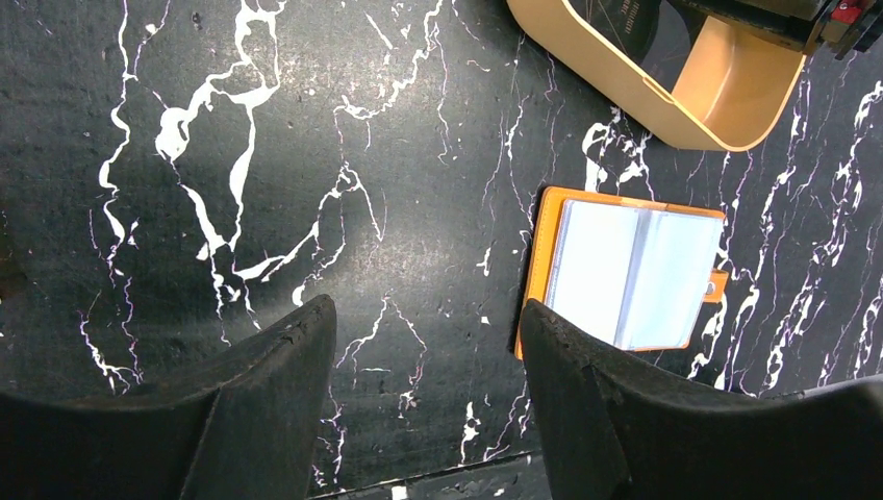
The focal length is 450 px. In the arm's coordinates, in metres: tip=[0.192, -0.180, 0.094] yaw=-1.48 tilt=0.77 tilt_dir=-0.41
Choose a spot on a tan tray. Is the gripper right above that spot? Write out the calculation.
Tan tray: pixel (718, 111)
Going straight down, the gripper lands at: (358, 257)
Error right in the image ≈ 0.235 m
Error up in the image ≈ 0.078 m
Image right, in the arm's axes = (cos(yaw), sin(yaw)) = (cos(-1.48), sin(-1.48)) = (0.091, -0.996)
Image up, in the arm's axes = (-sin(yaw), cos(yaw)) = (0.996, 0.091)
Move = error right × image right + error up × image up = 0.235 × (0.091, -0.996) + 0.078 × (0.996, 0.091) = (0.099, -0.227) m
Target = tip + move = (0.192, -0.180) + (0.099, -0.227) = (0.291, -0.407) m
Length of the move = √(0.099² + (-0.227)²) = 0.248 m
Lined up (within 0.02 m)? 0.248 ≥ 0.02, so no
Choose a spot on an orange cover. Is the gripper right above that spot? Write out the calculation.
Orange cover: pixel (556, 195)
Going straight down, the gripper lands at: (358, 257)
Error right in the image ≈ 0.114 m
Error up in the image ≈ 0.028 m
Image right, in the arm's axes = (cos(yaw), sin(yaw)) = (cos(-1.48), sin(-1.48)) = (0.091, -0.996)
Image up, in the arm's axes = (-sin(yaw), cos(yaw)) = (0.996, 0.091)
Move = error right × image right + error up × image up = 0.114 × (0.091, -0.996) + 0.028 × (0.996, 0.091) = (0.038, -0.111) m
Target = tip + move = (0.192, -0.180) + (0.038, -0.111) = (0.230, -0.291) m
Length of the move = √(0.038² + (-0.111)²) = 0.117 m
Lined up (within 0.02 m)? 0.117 ≥ 0.02, so no
